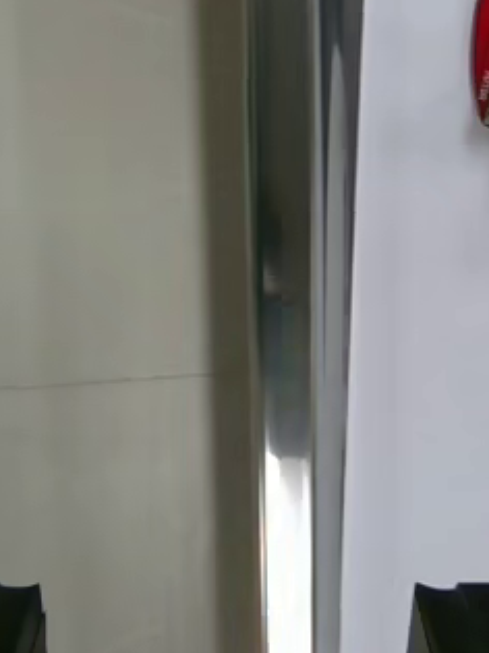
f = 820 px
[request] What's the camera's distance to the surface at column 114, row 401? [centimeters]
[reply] 18.2 cm
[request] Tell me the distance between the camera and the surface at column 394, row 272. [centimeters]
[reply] 18.2 cm
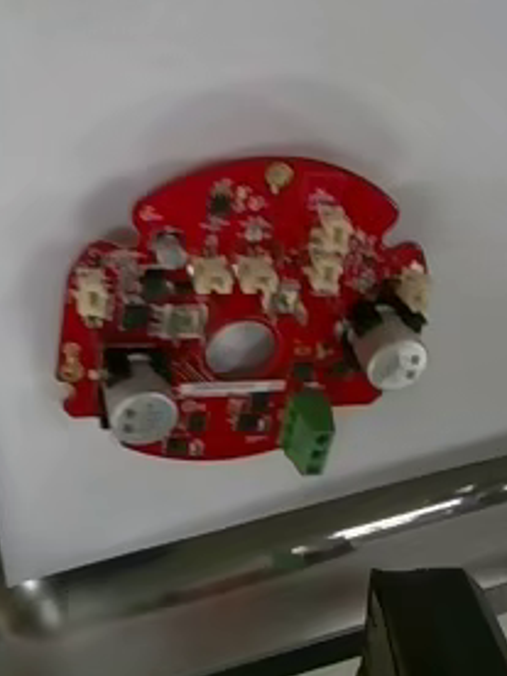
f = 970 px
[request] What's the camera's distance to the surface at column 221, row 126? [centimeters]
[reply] 22.2 cm
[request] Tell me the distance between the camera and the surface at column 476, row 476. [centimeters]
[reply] 29.9 cm
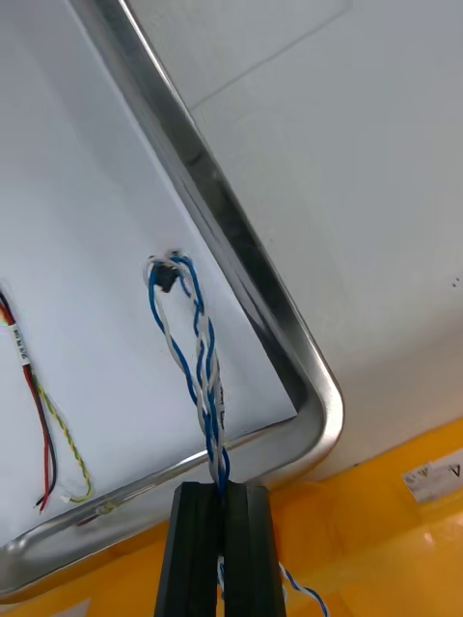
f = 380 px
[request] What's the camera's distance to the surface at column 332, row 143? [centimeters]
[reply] 18.0 cm
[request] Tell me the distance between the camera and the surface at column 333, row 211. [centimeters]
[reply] 19.0 cm
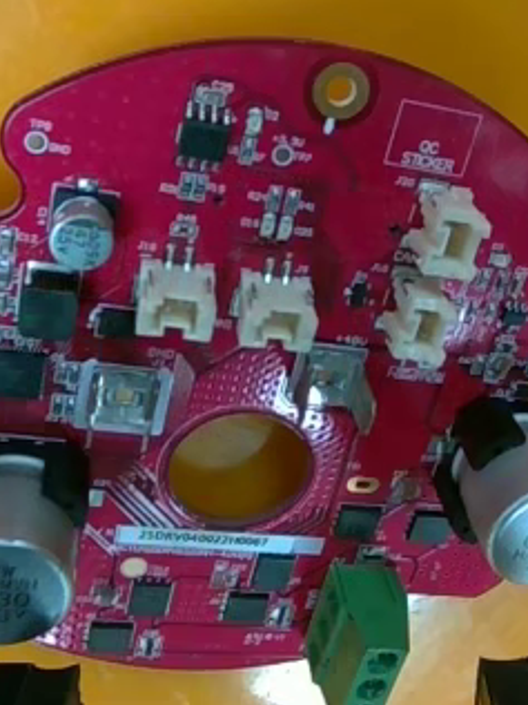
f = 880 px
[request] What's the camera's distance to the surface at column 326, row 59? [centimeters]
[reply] 8.7 cm
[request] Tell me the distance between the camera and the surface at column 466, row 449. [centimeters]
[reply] 11.0 cm
